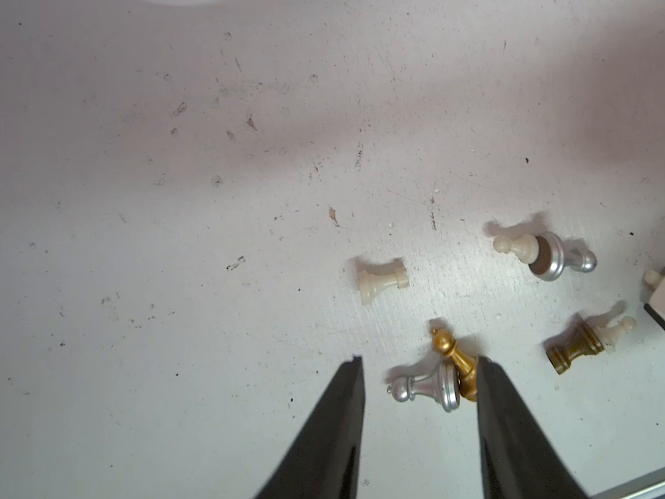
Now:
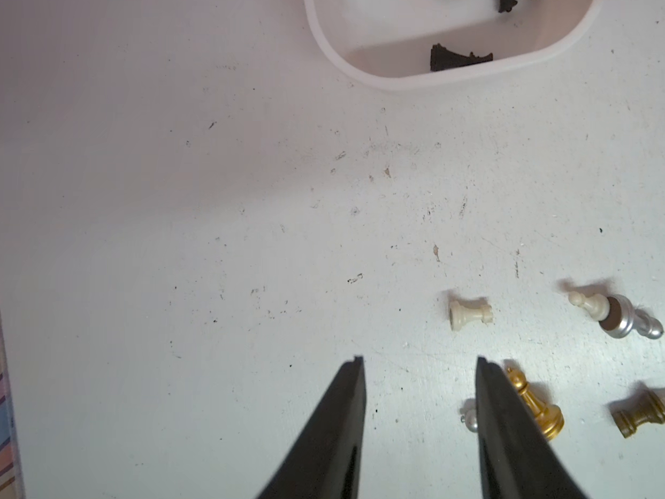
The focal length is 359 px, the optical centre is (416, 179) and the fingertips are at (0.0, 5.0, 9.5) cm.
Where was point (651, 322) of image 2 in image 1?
[584, 254]
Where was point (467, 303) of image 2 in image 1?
[378, 270]
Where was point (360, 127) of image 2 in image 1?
[199, 65]
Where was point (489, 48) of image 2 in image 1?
out of view
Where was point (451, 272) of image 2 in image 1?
[355, 236]
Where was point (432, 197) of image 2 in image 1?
[317, 148]
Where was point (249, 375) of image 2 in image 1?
[126, 395]
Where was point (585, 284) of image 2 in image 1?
[512, 224]
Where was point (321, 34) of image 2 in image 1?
out of view
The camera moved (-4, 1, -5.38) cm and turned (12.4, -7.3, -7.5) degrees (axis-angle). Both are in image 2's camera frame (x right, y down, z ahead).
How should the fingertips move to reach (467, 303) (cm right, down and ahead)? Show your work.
Same point in image 1: (378, 270)
Lens distortion: small
Corrected for the turn = (378, 270) rotated by (-12.4, 7.3, 7.5) degrees = (405, 354)
Shift in x = 405 − 467 = -62 px
Pixels from centre = 405 − 416 = -11 px
Depth = (focal length × move right − pixels from centre × move ahead) / shift = (359 × (-4) − (-11) × (-5.38)) / (-62) = (-1436 − 59.18) / (-62) = -1495.18 / (-62) = 24.1 cm
Right of the camera ≈ 3.4 cm
Down from the camera ≈ 7.9 cm
Offset = (right, down, depth) − fingertips = (3.4, 7.9, 24.1) − (0.0, 5.0, 9.5) = (3.4, 2.9, 14.6) cm
Would the fingertips close on that exact spot? no
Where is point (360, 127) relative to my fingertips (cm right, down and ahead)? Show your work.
Same point in image 1: (199, 65)
Lens distortion: small
Corrected for the turn = (199, 65) rotated by (-12.4, 7.3, 7.5) degrees = (276, 129)
Shift in x = 276 − 360 = -84 px
Pixels from centre = 276 − 416 = -140 px
Depth = (focal length × move right − pixels from centre × move ahead) / shift = (359 × (-4) − (-140) × (-5.38)) / (-84) = (-1436 − 753.2) / (-84) = -2189.2 / (-84) = 26.1 cm
Right of the camera ≈ -4.1 cm
Down from the camera ≈ -3.6 cm
Offset = (right, down, depth) − fingertips = (-4.1, -3.6, 26.1) − (0.0, 5.0, 9.5) = (-4.1, -8.6, 16.6) cm
Would the fingertips close on that exact spot? no
